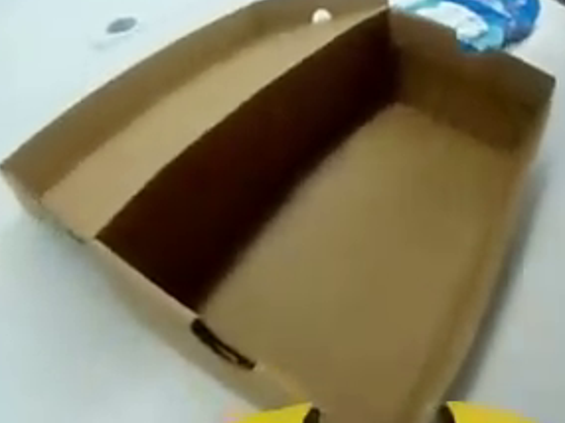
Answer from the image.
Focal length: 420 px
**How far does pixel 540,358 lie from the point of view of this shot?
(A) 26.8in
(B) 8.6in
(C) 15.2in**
B

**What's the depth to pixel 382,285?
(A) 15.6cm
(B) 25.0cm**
B

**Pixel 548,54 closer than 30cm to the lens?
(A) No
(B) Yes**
A

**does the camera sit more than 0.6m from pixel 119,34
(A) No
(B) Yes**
A

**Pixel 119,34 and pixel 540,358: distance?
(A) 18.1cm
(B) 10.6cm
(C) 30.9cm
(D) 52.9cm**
D

